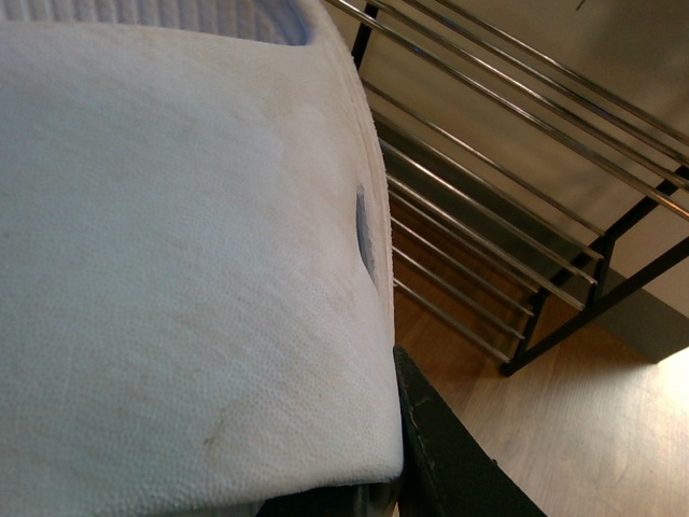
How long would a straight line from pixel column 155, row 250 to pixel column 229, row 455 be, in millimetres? 28 millimetres.
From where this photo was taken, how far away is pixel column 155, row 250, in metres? 0.056 metres.
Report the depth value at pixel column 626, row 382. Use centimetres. 71.4 centimetres.
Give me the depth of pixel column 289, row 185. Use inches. 2.6 inches.
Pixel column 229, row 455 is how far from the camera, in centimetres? 5.2 centimetres.
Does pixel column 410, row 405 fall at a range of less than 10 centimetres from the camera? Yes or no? Yes.
